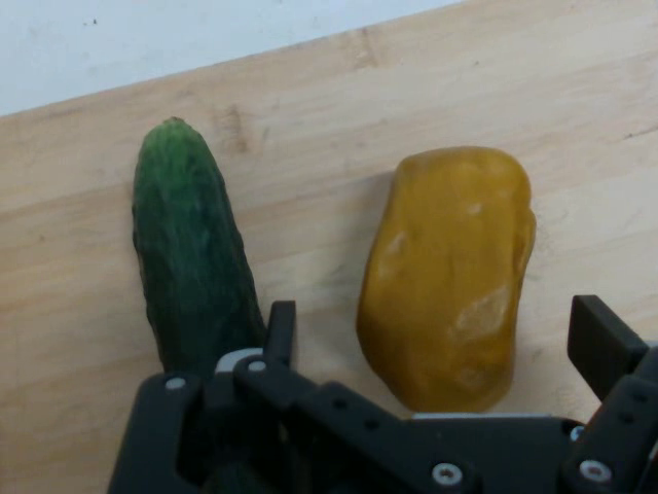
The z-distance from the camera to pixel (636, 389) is 11.5 cm.
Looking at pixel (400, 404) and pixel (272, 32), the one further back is pixel (272, 32).
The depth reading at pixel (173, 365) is 20.7 cm.
